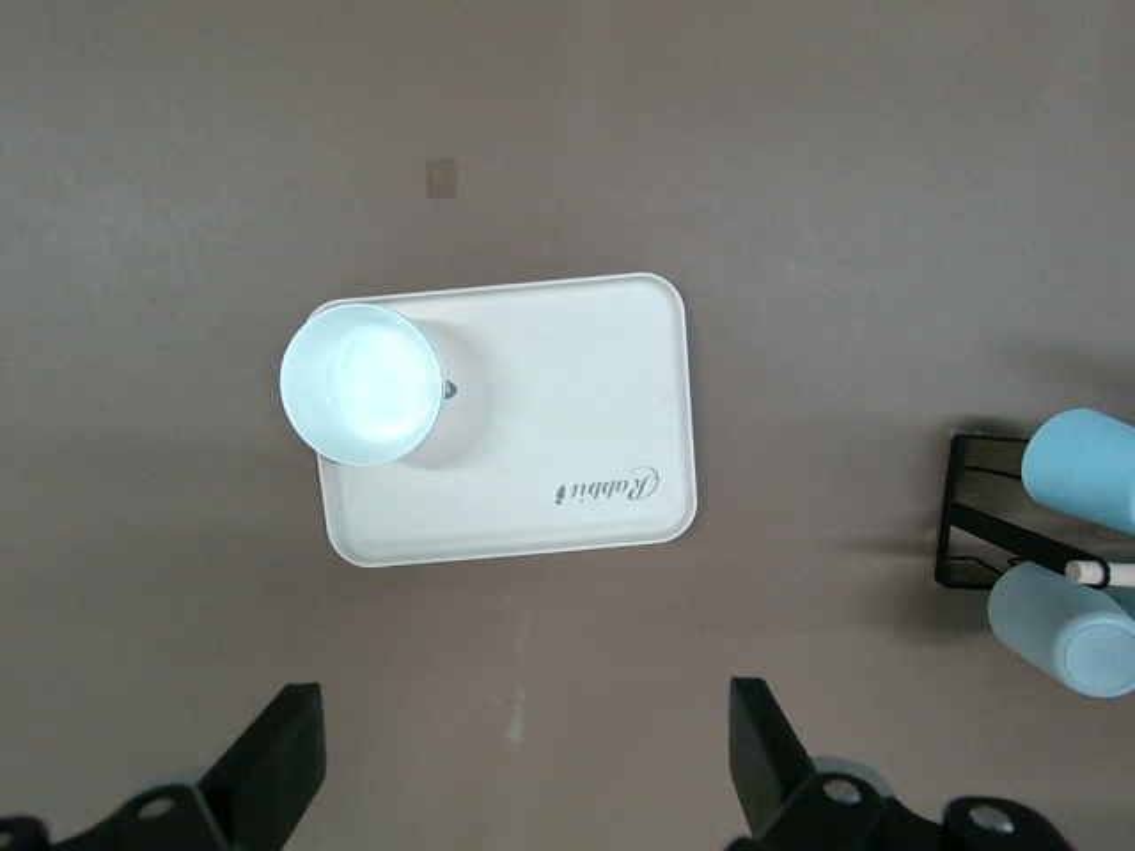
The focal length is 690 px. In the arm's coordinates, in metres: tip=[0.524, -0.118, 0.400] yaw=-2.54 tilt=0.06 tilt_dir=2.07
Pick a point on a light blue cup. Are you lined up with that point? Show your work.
Light blue cup: pixel (1077, 468)
Going straight down, the gripper lands at: (563, 438)
Error right in the image: about 0.339 m
Error up in the image: about -0.010 m
Image right, in the arm's axes = (cos(yaw), sin(yaw)) = (cos(-2.54), sin(-2.54)) = (-0.824, -0.566)
Image up, in the arm's axes = (-sin(yaw), cos(yaw)) = (0.566, -0.824)
Move = error right * image right + error up * image up = 0.339 * (-0.824, -0.566) + (-0.010) * (0.566, -0.824) = (-0.285, -0.184) m
Goal = tip + move = (0.524, -0.118) + (-0.285, -0.184) = (0.239, -0.302) m
Distance to move = sqrt((-0.285)^2 + (-0.184)^2) = 0.339 m
Lined up (within 0.02 m)? 0.339 >= 0.02, so no
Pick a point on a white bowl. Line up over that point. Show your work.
White bowl: pixel (360, 371)
Going straight down, the gripper lands at: (563, 438)
Error right in the image: about -0.158 m
Error up in the image: about 0.060 m
Image right, in the arm's axes = (cos(yaw), sin(yaw)) = (cos(-2.54), sin(-2.54)) = (-0.824, -0.566)
Image up, in the arm's axes = (-sin(yaw), cos(yaw)) = (0.566, -0.824)
Move = error right * image right + error up * image up = -0.158 * (-0.824, -0.566) + 0.060 * (0.566, -0.824) = (0.164, 0.040) m
Goal = tip + move = (0.524, -0.118) + (0.164, 0.040) = (0.688, -0.078) m
Distance to move = sqrt(0.164^2 + 0.040^2) = 0.169 m
Lined up before moving (within 0.02 m)? 0.169 >= 0.02, so no
